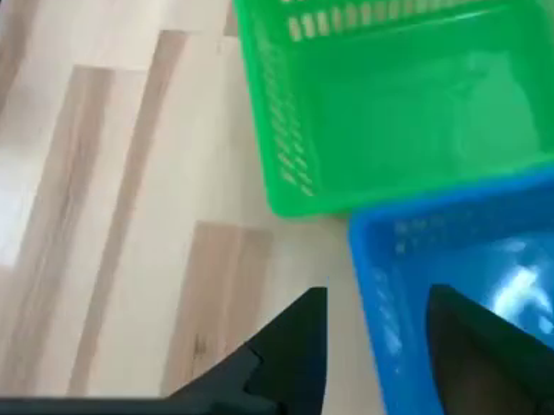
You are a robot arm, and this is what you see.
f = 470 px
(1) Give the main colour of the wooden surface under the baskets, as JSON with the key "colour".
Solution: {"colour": "light brown"}
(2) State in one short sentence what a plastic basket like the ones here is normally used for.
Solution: It is normally used for holding and organising small items.
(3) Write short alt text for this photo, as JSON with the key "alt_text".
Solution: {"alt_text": "A green plastic basket and a blue plastic basket side by side on a wooden surface, with dark gripper fingers at the bottom edge."}
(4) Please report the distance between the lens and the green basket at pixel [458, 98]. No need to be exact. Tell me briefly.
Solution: Maybe 230 millimeters.
